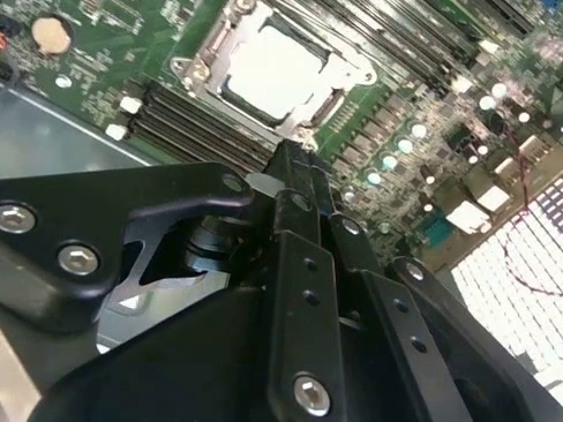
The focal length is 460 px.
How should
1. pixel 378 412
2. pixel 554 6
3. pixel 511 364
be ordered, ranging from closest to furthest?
pixel 378 412 < pixel 511 364 < pixel 554 6

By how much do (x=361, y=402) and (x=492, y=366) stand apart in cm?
3.6

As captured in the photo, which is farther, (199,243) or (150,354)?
(199,243)

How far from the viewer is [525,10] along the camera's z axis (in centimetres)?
24.5

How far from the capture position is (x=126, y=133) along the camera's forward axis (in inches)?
10.46

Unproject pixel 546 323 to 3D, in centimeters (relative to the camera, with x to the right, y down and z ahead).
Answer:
(13.2, 5.6, 23.3)

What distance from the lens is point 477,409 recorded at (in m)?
0.09

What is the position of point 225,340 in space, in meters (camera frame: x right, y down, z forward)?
(-0.009, 0.021, 0.075)

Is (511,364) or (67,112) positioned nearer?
(511,364)

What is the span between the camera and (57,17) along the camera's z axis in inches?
9.36

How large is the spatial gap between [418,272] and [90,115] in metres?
0.23

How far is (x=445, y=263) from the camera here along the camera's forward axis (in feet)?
1.01

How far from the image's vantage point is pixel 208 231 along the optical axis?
0.349ft

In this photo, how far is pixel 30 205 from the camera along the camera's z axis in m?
0.07

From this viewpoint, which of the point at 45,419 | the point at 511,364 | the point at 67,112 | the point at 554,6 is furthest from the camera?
the point at 67,112

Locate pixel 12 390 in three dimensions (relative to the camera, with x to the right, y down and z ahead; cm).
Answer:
(-3.8, 2.6, 6.4)

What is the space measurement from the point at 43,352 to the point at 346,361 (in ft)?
0.16

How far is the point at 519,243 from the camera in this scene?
0.878 ft

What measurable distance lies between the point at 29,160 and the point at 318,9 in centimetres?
17.1

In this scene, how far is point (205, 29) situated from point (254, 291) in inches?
7.83

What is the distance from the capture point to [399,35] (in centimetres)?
25.0

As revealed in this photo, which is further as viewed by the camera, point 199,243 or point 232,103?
point 232,103

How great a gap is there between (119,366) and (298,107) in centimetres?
22.3
